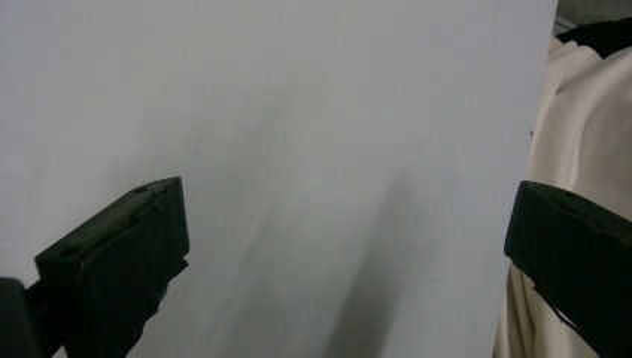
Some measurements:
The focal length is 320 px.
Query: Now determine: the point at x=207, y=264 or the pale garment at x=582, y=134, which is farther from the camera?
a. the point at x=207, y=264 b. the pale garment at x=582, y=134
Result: b
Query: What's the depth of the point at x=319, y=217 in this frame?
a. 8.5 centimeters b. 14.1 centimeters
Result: b
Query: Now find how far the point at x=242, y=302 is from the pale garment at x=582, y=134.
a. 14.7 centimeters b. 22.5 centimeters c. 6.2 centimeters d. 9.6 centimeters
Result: b
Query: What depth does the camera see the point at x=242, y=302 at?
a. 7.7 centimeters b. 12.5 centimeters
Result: b
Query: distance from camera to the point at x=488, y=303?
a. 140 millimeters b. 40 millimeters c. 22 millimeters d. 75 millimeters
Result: a
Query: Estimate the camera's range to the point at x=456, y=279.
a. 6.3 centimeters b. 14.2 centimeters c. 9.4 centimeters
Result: b
